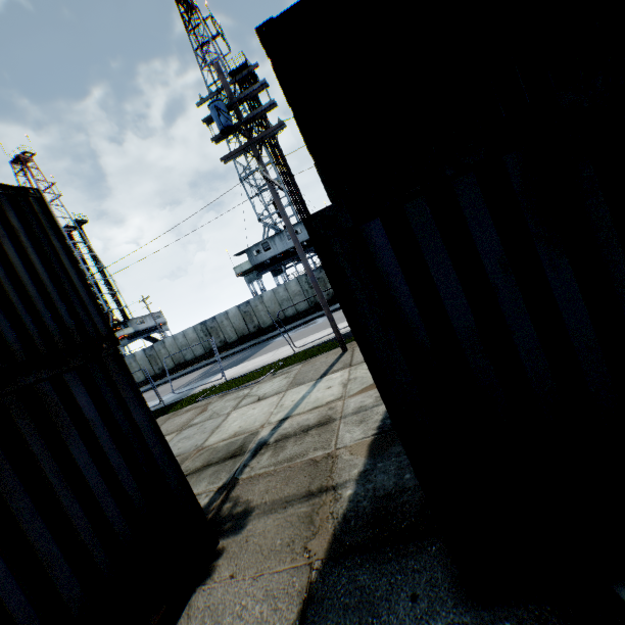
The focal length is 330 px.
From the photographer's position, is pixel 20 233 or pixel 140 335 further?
pixel 140 335

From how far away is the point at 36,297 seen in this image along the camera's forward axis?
16.0 ft

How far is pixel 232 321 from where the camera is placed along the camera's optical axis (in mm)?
29587

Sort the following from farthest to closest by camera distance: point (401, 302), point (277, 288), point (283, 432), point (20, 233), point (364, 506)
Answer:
point (277, 288) → point (283, 432) → point (20, 233) → point (364, 506) → point (401, 302)

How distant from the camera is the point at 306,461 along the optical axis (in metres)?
5.29

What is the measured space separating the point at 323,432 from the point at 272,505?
1.72 metres

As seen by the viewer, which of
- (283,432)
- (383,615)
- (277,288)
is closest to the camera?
(383,615)

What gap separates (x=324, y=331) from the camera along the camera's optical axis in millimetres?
16856

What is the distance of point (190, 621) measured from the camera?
3265 millimetres

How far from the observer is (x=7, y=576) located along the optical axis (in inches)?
93.0

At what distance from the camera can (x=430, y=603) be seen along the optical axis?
250 centimetres

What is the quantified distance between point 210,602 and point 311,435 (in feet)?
9.83

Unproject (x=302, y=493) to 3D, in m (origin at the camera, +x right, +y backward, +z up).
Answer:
(-0.14, -4.50, -2.53)

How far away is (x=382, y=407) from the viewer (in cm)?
594

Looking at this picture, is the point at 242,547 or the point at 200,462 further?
the point at 200,462

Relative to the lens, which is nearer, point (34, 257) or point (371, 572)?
point (371, 572)

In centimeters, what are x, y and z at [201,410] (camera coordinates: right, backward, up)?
(-409, -1194, -362)

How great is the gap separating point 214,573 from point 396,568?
2.22 m

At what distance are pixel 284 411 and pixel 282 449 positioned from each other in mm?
1966

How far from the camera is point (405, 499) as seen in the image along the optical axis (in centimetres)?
360

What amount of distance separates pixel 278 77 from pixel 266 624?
20.4 feet

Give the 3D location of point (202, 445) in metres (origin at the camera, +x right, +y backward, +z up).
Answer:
(-2.77, -8.16, -3.38)

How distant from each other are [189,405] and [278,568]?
446 inches
